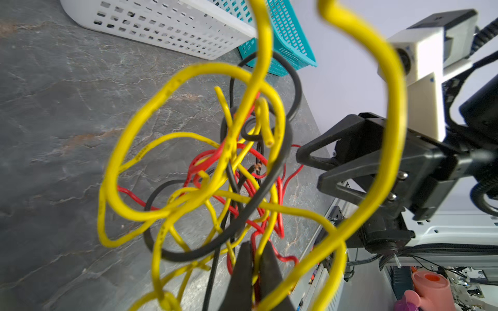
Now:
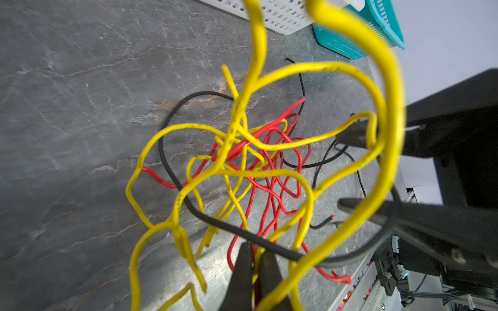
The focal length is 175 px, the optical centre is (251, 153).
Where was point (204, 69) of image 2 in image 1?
[121, 98]
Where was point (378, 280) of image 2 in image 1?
[321, 264]
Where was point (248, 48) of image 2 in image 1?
[171, 75]
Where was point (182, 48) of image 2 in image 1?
[94, 80]
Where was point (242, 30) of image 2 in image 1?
[163, 58]
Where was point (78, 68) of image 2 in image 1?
out of view
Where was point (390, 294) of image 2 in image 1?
[331, 273]
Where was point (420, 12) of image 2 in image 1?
[327, 35]
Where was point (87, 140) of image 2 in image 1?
out of view
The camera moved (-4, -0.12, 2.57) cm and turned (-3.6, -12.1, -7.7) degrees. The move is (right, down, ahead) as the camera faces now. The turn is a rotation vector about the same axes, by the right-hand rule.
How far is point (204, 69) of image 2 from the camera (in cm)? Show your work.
In image 1: (121, 98)
Lens distortion: small, but non-square pixels can throw off triangulation
Depth: about 18.4 cm
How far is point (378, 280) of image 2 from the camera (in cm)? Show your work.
In image 1: (321, 264)
Lens distortion: small, but non-square pixels can throw off triangulation
Depth: about 32.0 cm
